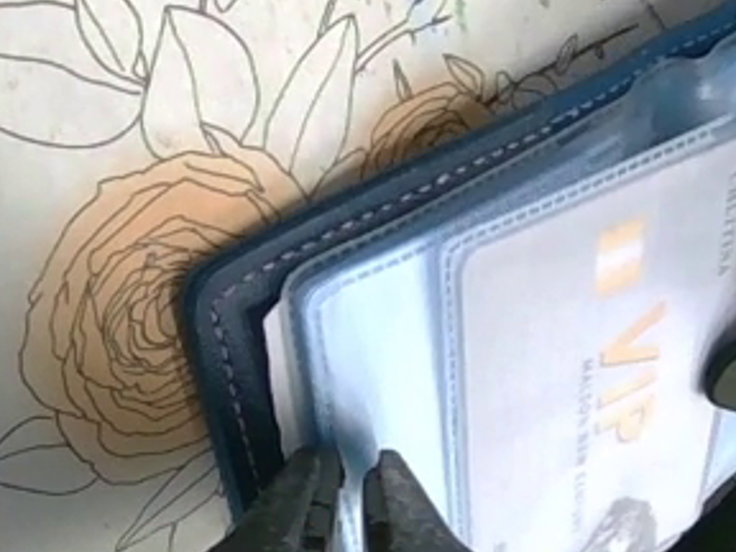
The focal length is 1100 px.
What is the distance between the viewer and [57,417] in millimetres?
121

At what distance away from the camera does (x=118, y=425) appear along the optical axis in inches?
5.03

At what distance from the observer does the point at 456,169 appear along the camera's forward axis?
144 mm

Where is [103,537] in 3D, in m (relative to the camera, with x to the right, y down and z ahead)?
(-0.032, 0.032, 0.132)

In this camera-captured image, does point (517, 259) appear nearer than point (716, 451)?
Yes

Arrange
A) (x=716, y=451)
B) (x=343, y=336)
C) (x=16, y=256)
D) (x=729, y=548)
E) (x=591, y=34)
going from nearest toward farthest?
1. (x=16, y=256)
2. (x=343, y=336)
3. (x=591, y=34)
4. (x=716, y=451)
5. (x=729, y=548)

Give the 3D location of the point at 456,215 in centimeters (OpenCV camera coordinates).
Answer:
(1.1, -0.7, 13.9)

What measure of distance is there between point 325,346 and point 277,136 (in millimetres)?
26

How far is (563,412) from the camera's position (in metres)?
0.169

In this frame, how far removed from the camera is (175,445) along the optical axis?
0.135 meters

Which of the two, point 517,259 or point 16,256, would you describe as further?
point 517,259

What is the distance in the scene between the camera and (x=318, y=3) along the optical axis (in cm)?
12.6

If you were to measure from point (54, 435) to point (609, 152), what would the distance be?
84 mm

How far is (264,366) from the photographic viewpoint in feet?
0.439

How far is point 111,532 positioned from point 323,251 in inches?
1.69

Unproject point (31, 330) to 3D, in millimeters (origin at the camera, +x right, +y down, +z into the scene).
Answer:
(-35, 6, 115)

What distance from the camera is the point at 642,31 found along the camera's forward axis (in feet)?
0.563

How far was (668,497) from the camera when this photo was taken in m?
0.201

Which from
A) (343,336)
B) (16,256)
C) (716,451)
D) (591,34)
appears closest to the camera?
(16,256)

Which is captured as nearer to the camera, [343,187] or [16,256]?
[16,256]

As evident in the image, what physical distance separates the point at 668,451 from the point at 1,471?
0.119m

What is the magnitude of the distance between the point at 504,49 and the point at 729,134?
0.130 ft
